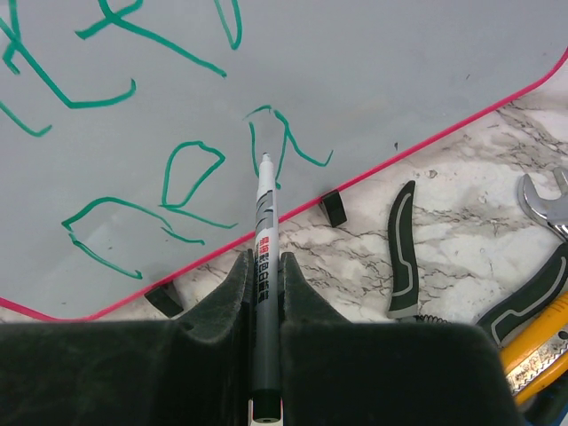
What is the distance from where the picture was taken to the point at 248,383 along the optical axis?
0.321 feet

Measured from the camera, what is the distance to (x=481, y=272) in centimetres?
25.2

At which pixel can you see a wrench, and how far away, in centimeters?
[543,203], 25.0 centimeters

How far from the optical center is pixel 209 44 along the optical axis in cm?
15.2

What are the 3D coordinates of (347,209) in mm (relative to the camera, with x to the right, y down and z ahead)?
(48, -5, 275)

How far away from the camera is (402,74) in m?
0.20

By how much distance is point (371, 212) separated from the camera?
27.2cm

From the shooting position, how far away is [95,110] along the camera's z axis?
0.15 m

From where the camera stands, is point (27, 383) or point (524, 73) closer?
point (27, 383)

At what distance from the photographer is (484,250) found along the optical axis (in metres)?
0.26

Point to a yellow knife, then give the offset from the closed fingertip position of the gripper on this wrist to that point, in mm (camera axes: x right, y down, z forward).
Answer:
(541,346), offset (169, 64, 71)

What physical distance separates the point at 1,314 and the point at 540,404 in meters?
0.40

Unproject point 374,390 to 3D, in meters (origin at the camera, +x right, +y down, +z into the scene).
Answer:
(0.008, 0.015, 0.030)

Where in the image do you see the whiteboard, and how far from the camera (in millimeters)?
(373, 71), 194 millimeters

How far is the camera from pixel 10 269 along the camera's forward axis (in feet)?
0.65

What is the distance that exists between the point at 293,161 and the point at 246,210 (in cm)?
4.7

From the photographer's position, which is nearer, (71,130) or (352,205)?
(71,130)

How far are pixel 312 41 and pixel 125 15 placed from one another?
0.08m

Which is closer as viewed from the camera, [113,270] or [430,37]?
[430,37]

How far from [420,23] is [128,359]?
20.8 centimetres
